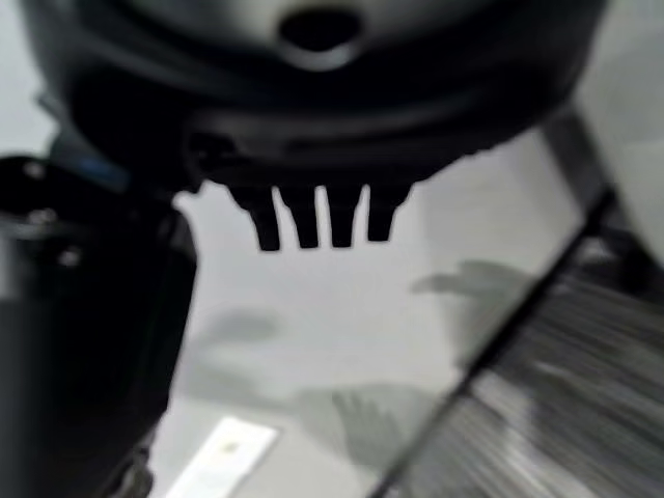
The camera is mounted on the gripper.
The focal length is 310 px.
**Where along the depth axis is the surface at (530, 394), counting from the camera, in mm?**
547 millimetres.

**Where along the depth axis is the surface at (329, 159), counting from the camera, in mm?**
62 millimetres.

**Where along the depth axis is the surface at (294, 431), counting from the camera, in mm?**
471 millimetres.

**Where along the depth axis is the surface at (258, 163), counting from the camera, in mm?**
64 millimetres.

